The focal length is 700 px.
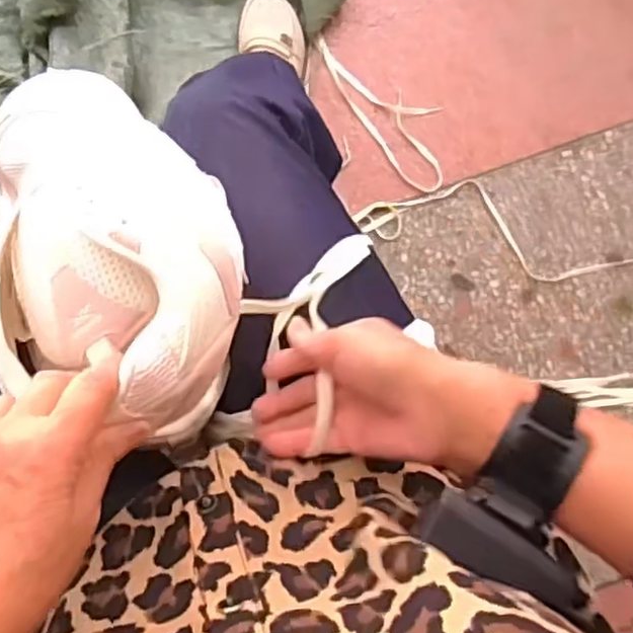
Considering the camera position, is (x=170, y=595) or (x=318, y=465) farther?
(x=318, y=465)

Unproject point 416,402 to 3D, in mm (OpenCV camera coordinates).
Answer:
(48, 41, 349)

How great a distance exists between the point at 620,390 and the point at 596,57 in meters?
0.472

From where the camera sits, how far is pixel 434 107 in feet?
3.132

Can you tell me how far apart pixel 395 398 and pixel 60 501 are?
16.3 cm

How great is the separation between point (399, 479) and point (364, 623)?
13.4 cm

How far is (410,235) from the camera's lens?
36.93 inches

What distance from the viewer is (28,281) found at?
1.273ft

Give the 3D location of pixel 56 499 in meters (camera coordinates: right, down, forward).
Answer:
(-0.101, 0.070, 0.274)

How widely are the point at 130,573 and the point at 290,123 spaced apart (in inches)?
12.85

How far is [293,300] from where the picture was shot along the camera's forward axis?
0.443 meters

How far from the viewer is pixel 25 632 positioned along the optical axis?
0.871 ft

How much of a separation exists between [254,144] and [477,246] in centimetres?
54.1

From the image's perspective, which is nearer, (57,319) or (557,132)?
(57,319)

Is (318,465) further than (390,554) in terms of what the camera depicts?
Yes

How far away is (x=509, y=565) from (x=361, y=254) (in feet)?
0.655

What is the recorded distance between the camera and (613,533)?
317 mm

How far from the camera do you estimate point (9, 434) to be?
0.907ft

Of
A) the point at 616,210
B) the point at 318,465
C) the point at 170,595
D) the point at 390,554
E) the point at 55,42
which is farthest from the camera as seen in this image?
the point at 616,210

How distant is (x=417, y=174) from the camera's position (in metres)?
0.948

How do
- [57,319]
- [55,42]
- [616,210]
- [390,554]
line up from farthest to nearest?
[616,210]
[55,42]
[57,319]
[390,554]

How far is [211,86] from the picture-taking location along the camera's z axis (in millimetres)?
493

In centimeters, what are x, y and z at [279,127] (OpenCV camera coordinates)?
(-2.7, -13.8, 50.1)
